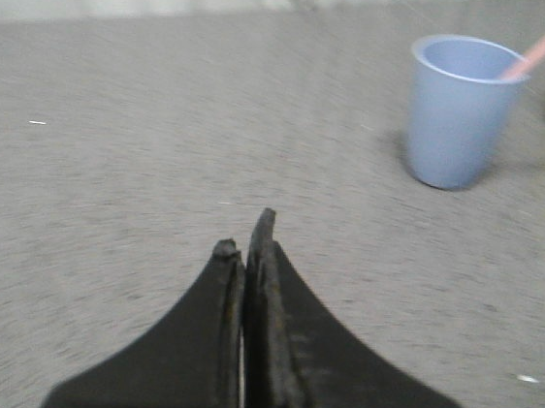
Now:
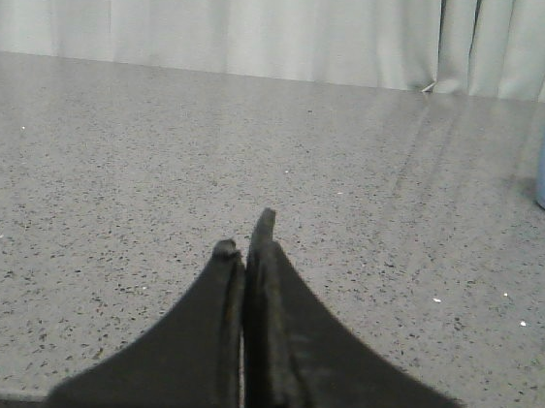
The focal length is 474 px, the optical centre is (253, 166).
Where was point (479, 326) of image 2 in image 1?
hidden
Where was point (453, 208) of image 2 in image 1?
[327, 189]
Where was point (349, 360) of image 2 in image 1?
on the gripper
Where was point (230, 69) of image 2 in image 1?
[92, 11]
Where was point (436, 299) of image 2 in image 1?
hidden
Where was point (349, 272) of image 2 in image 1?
hidden
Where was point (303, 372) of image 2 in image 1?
on the gripper
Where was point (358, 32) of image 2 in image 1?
out of view
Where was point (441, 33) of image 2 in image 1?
out of view
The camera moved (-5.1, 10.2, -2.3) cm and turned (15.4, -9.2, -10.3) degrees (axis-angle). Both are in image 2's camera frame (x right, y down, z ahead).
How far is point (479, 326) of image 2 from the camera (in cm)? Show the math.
In image 1: hidden, so can't triangulate
Depth ≈ 24.9 cm
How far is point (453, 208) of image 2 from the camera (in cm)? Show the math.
In image 1: (327, 189)
Lens distortion: small
With the camera's turn undone = (327, 189) rotated by (-15.4, 9.2, 10.3) degrees = (396, 347)
Shift in y = 347 - 208 = 139 px
Pixels from centre = 347 - 166 = 181 px
Depth = (focal length * move down - pixels from centre * move ahead) / shift = (474 * 10.2 - 181 * (-2.3)) / 139 = (4834.8 - (-416.3)) / 139 = 5251.1 / 139 = 37.8 cm
